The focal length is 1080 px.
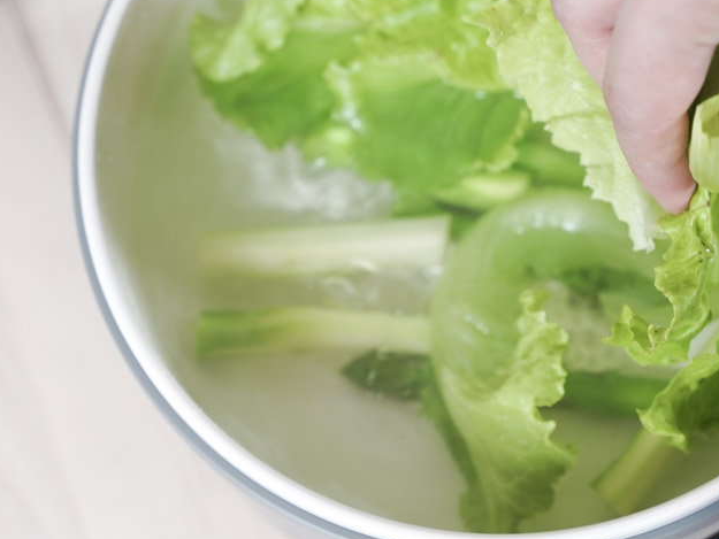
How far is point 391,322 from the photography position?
1.65 ft

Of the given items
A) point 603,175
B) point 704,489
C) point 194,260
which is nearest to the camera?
point 704,489

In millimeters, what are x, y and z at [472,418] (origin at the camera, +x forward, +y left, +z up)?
(438, -46, -61)

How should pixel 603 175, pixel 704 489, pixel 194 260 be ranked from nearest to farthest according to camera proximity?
1. pixel 704 489
2. pixel 603 175
3. pixel 194 260

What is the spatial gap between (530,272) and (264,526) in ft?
0.61

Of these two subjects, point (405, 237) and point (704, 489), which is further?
point (405, 237)

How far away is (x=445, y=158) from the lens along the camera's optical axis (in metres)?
0.52

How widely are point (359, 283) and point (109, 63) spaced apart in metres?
0.15

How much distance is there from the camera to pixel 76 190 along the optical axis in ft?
1.47

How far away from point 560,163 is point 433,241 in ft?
0.24

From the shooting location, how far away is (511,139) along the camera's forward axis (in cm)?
50

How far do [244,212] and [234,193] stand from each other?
0.03 feet

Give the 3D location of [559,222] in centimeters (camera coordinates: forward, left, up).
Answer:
(49, -9, 2)

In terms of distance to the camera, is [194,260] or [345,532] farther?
[194,260]

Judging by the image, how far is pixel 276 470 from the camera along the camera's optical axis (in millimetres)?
412

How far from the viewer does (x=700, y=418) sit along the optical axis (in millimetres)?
411

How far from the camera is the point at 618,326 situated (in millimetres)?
363

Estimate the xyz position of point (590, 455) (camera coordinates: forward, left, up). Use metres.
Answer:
(0.46, -0.10, -0.08)

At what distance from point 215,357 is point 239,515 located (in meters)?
0.10

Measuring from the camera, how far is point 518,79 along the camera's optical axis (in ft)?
1.41

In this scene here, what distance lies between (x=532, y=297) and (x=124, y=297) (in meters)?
0.16

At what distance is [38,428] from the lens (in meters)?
0.59

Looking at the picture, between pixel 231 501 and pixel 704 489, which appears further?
pixel 231 501
